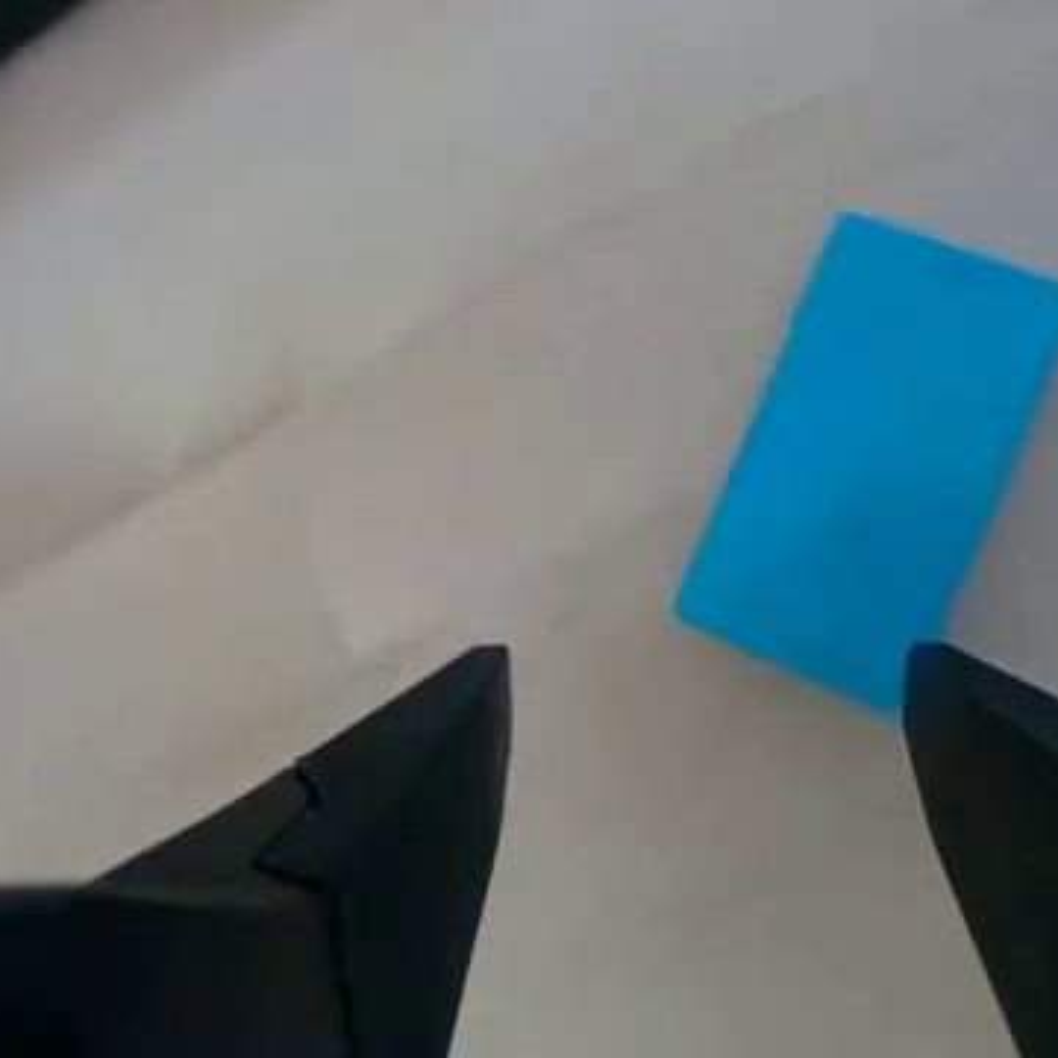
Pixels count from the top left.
the light blue rectangular block overall length (centimetres): 6.1
the light blue rectangular block - width (centimetres): 3.4
the light blue rectangular block observed depth (centimetres): 12.8
